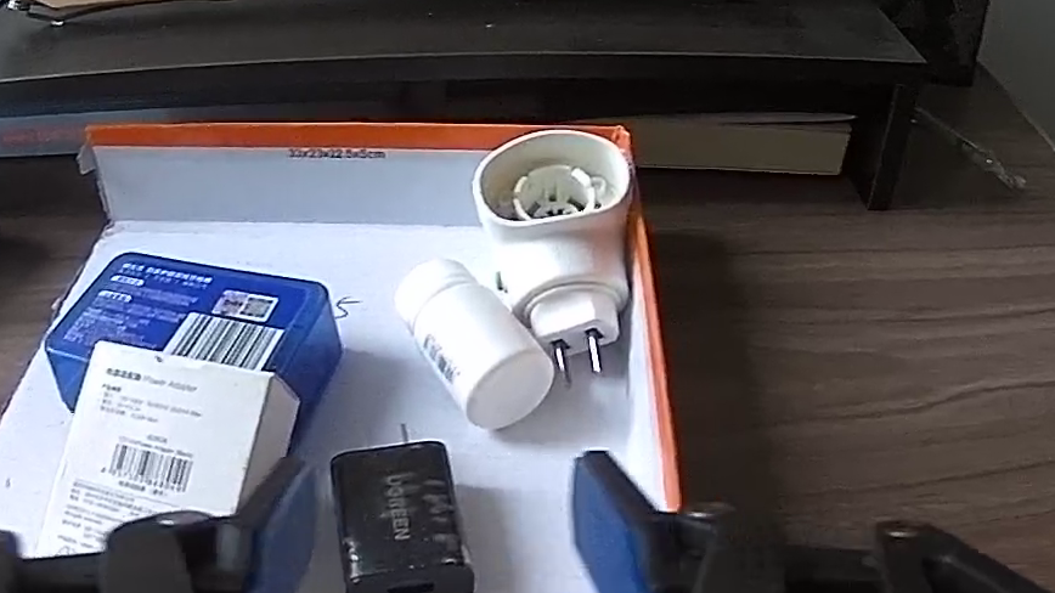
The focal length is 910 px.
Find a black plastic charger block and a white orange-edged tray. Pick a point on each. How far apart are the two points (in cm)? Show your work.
Black plastic charger block: at (405, 527), depth ≈ 24.3 cm
White orange-edged tray: at (649, 380), depth ≈ 25.4 cm
Offset across the image ≈ 8.0 cm
Depth offset = 25.4 - 24.3 = 1.1 cm
Total distance = sqrt(offset across the image^2 + depth offset^2) = sqrt(8.0^2 + 1.1^2) = 8.1 cm
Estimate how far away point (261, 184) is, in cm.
38.5
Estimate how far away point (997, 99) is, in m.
0.475
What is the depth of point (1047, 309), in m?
0.330
